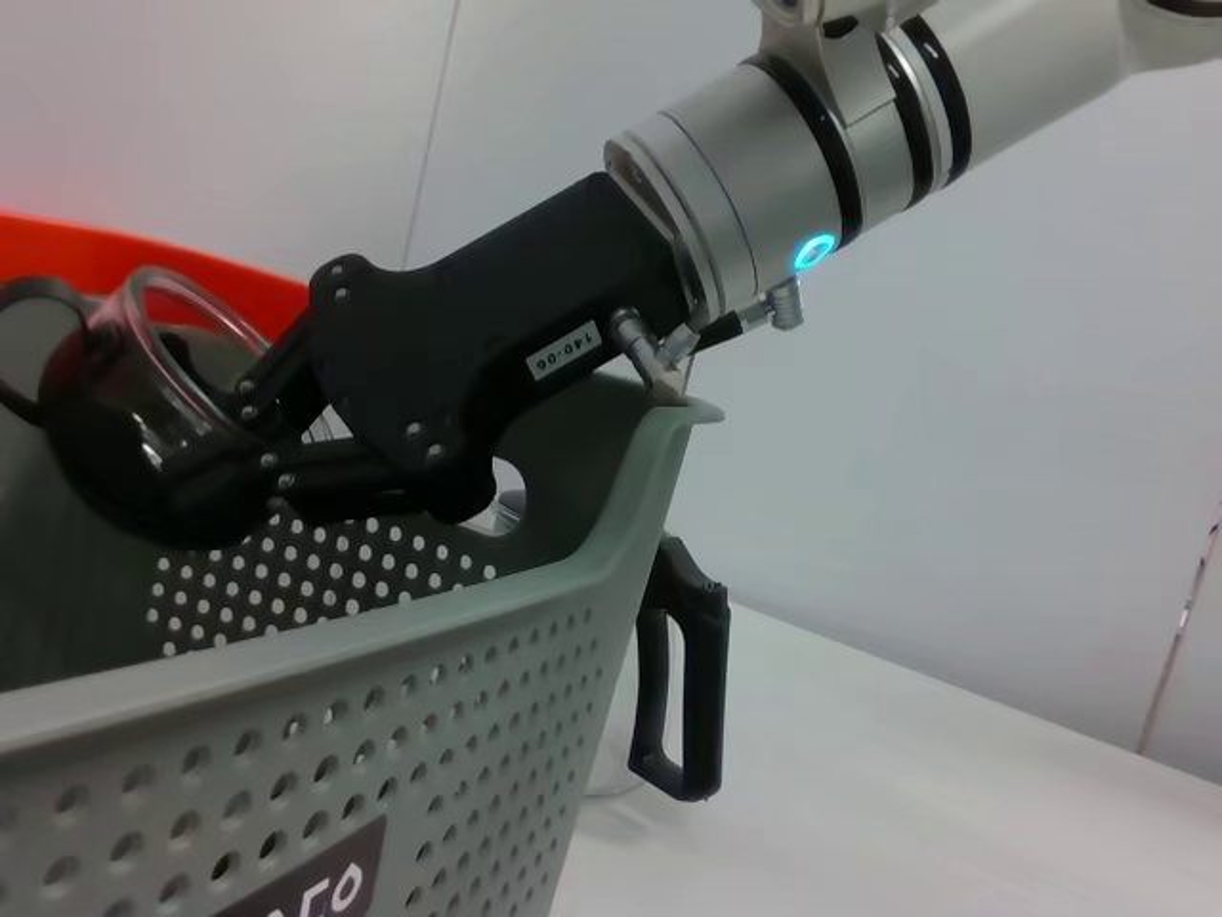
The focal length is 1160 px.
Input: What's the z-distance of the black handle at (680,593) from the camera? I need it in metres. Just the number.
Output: 0.486
